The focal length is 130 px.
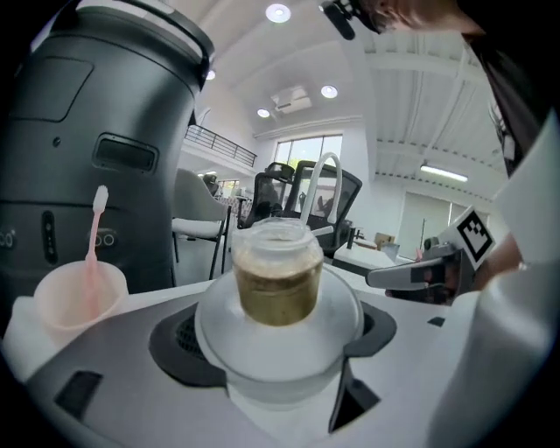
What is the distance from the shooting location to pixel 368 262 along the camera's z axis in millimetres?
662

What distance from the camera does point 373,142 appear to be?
1.940m

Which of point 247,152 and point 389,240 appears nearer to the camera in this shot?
point 389,240

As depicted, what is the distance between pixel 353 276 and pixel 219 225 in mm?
809

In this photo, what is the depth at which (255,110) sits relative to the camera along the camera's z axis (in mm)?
4983

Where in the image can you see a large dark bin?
(97, 132)

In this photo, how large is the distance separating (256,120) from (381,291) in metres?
7.755

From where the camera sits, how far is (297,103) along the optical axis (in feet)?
13.333

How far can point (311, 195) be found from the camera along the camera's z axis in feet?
0.812

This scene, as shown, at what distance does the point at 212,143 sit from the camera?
485.2 cm

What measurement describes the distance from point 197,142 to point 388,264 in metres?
6.644

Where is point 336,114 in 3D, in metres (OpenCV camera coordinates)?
(2.110, -3.995, 3.748)

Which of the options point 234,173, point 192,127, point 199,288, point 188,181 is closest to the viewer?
point 199,288

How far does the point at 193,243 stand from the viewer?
1694 mm

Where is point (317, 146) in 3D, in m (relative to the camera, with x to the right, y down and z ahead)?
(1.653, -3.296, 5.012)

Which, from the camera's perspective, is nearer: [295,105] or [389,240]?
[389,240]

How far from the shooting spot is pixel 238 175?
656.4 cm

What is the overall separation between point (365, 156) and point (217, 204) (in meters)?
4.913
